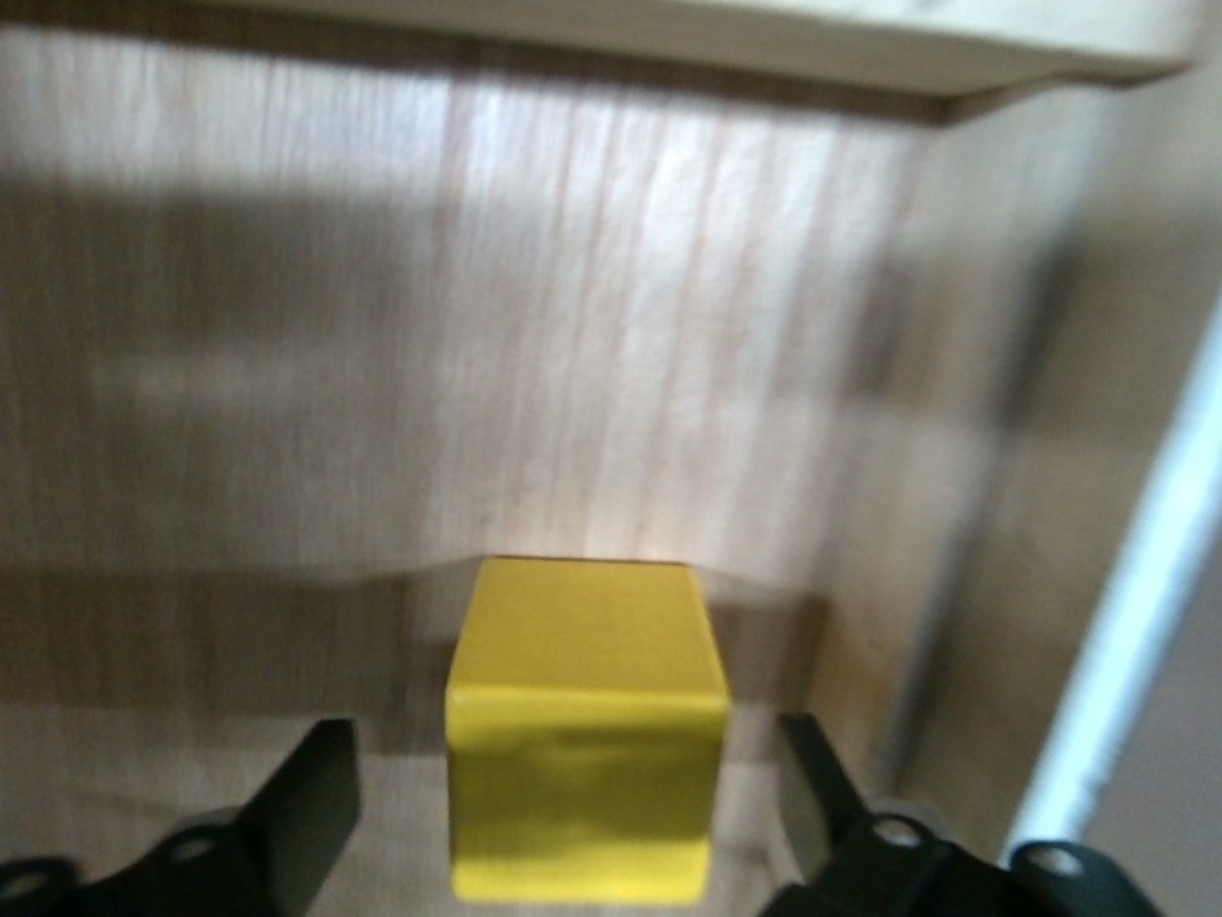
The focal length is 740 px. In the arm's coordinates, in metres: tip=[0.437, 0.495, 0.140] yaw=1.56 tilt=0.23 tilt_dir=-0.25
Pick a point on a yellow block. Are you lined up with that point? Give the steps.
Yellow block: at (587, 698)
Where the gripper would land: (567, 730)
Gap right in the image ≈ 0.008 m
Gap up in the image ≈ 0.028 m
Image right, in the arm's axes = (cos(yaw), sin(yaw)) = (cos(1.56), sin(1.56)) = (0.011, 1.000)
Image up, in the arm's axes = (-sin(yaw), cos(yaw)) = (-1.000, 0.011)
Move = gap right · image right + gap up · image up = 0.008 · (0.011, 1.000) + 0.028 · (-1.000, 0.011) = (-0.028, 0.008) m
Goal = tip + move = (0.437, 0.495) + (-0.028, 0.008) = (0.409, 0.503) m
Length of the move = √((-0.028)² + 0.008²) = 0.029 m
Lined up (within 0.02 m)? 0.029 ≥ 0.02, so no
